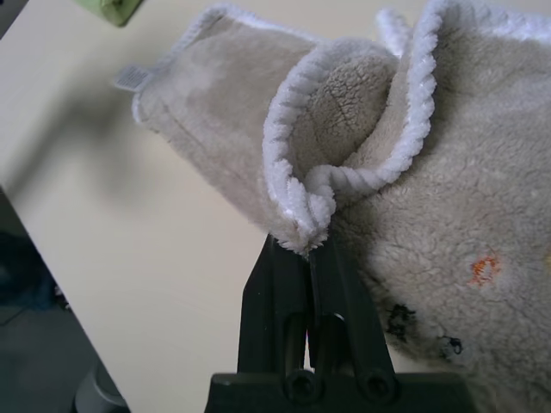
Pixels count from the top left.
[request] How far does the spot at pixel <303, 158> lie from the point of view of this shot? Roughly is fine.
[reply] about 13 cm
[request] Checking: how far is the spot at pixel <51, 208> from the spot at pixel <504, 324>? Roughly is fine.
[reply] about 32 cm
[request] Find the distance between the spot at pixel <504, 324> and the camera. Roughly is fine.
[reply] about 10 cm
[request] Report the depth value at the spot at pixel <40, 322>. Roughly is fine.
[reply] about 143 cm
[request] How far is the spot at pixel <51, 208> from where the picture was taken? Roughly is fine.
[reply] about 29 cm
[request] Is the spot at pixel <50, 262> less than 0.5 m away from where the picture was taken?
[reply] yep
